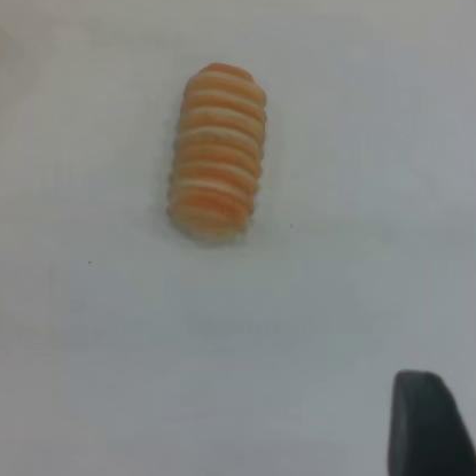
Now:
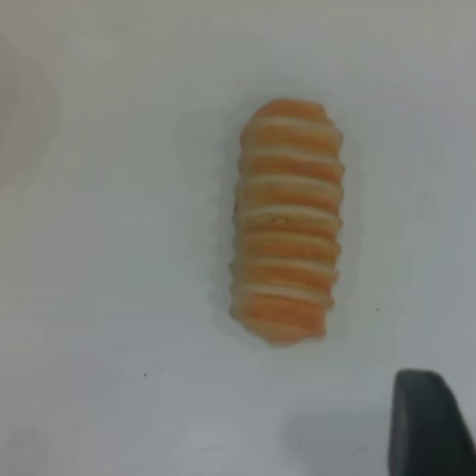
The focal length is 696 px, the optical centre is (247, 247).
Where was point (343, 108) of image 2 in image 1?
[269, 86]
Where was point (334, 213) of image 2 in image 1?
[258, 143]
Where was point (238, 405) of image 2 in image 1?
[169, 289]
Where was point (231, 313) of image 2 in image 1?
[166, 212]
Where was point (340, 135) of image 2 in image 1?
[264, 94]
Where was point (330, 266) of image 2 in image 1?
[253, 176]
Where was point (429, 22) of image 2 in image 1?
[338, 36]
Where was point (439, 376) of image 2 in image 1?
[341, 276]
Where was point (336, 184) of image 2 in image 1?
[260, 123]
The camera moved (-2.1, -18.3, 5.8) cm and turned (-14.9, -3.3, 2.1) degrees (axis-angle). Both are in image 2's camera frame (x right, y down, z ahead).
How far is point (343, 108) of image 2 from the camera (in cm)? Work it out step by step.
Match in image 1: (269, 86)
Lens distortion: small
Without the rotation = (269, 86) rotated by (14.9, 3.3, -2.1) degrees = (304, -124)
Shift in y = -124 - 108 = -232 px
Pixels from centre = -124 - 247 = -371 px
Depth = (focal length * move down - pixels from centre * move ahead) / shift = (696 * (-18.3) - (-371) * 5.8) / (-232) = (-12736.8 - (-2151.8)) / (-232) = -10585 / (-232) = 45.6 cm
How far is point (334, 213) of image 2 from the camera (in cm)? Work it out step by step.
Match in image 1: (258, 143)
Lens distortion: small
Without the rotation = (258, 143) rotated by (14.9, 3.3, -2.1) degrees = (293, -56)
Shift in y = -56 - 213 = -269 px
Pixels from centre = -56 - 247 = -303 px
Depth = (focal length * move down - pixels from centre * move ahead) / shift = (696 * (-18.3) - (-303) * 5.8) / (-269) = (-12736.8 - (-1757.4)) / (-269) = -10979.4 / (-269) = 40.8 cm
